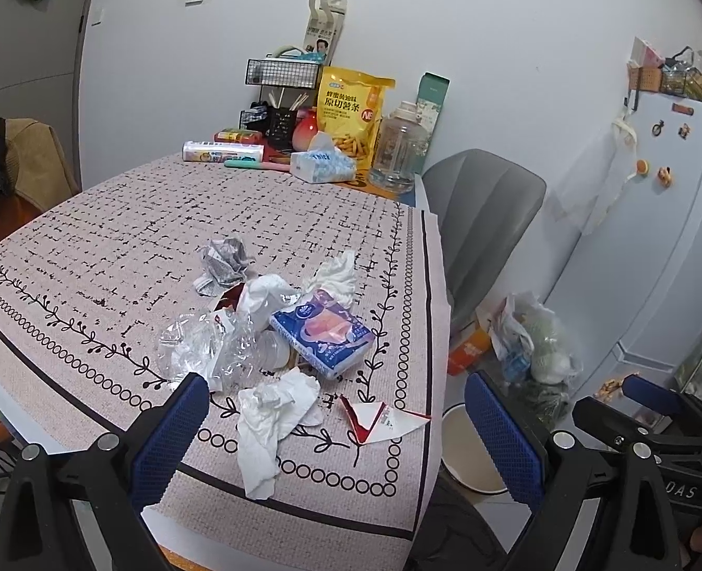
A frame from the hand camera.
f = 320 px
the spot at pixel (x=109, y=334) depth value	0.238 m
the spot at pixel (x=241, y=509) depth value	0.162 m
the spot at pixel (x=102, y=349) depth value	0.223 m
the spot at pixel (x=67, y=249) depth value	0.311 m
the spot at pixel (x=501, y=40) depth value	0.789 m
the spot at pixel (x=296, y=316) depth value	0.253 m
true distance the spot at pixel (x=109, y=334) to the spot at pixel (x=296, y=316)	0.185 m
